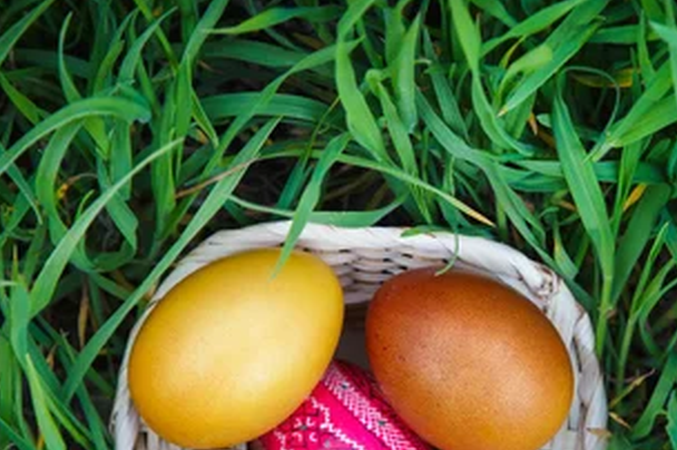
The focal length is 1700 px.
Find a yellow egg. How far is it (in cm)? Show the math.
Location: (234, 348)
Opposite edges: (145, 419), (332, 272)
Size in pixels = √((332 − 145)² + (419 − 272)²) = 238 px
Actual size ≈ 5.8 cm
Distance = focal length × actual size ÷ size in pixels = 1700 × 5.8 ÷ 238 = 41.4 cm
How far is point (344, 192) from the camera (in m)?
0.452
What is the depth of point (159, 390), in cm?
41.4
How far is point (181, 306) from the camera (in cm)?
41.7
